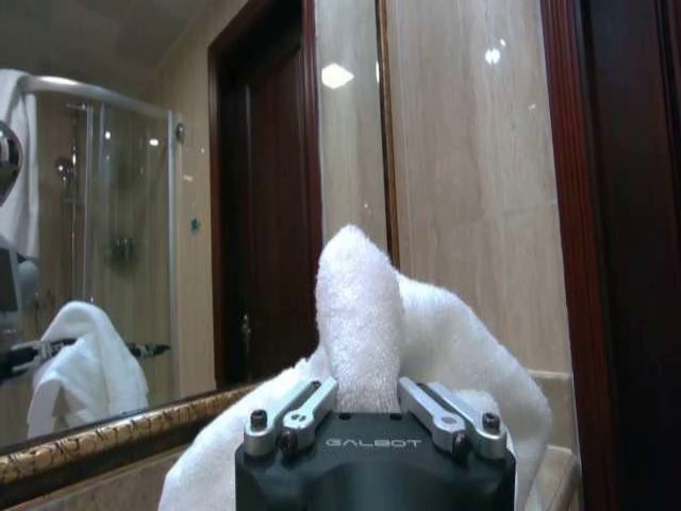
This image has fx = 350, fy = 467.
Q: Tell which is farther away: the spot at [414, 111] or the spot at [210, 251].
A: the spot at [210, 251]
Q: Which has the lower depth value, the spot at [151, 128] or the spot at [111, 474]?
A: the spot at [111, 474]
Q: So how far away from us is the spot at [177, 323] in this picture (meters)? Roughly is fine.
A: 1.89 m
